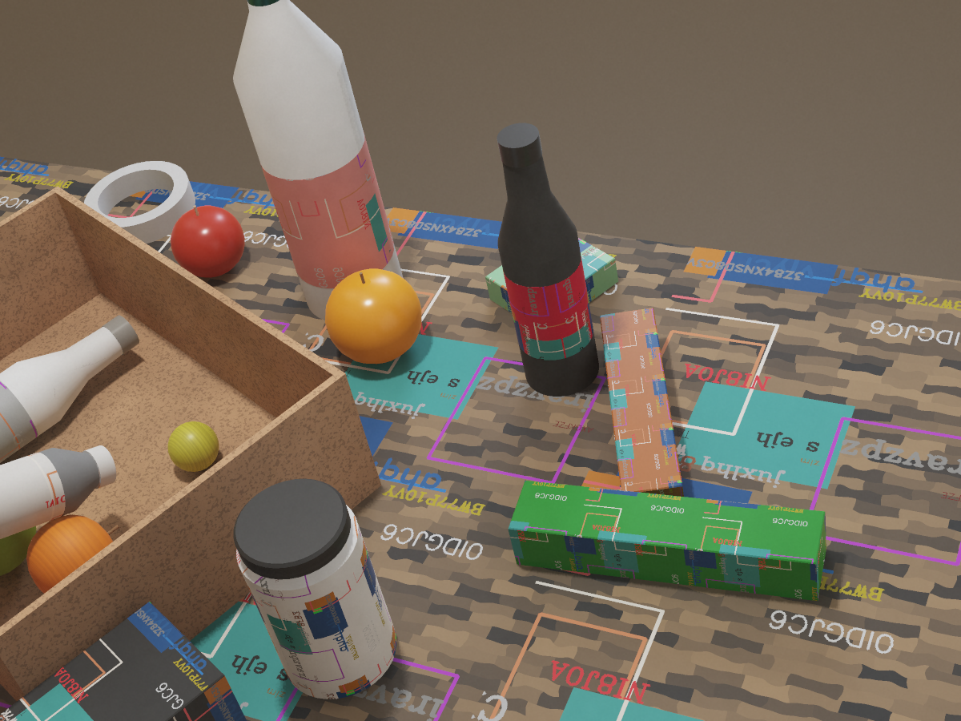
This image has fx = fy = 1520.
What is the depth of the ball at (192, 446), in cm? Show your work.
Actual span ≈ 3.8 cm
Endpoints: (185, 469), (201, 423)
Apparent span = √((201 - 185)² + (469 - 423)²) = 49 px
Distance = focal length · actual span / apparent span = 1520 · 3.8 / 49 = 117.9 cm
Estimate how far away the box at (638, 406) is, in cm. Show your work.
Actual span ≈ 4.3 cm
Endpoints: (611, 410), (668, 402)
Apparent span = √((668 - 611)² + (410 - 402)²) = 58 px
Distance = focal length · actual span / apparent span = 1520 · 4.3 / 58 = 112.7 cm
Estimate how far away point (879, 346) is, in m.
1.186
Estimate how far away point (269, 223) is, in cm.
144.3
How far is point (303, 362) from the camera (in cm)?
111.9
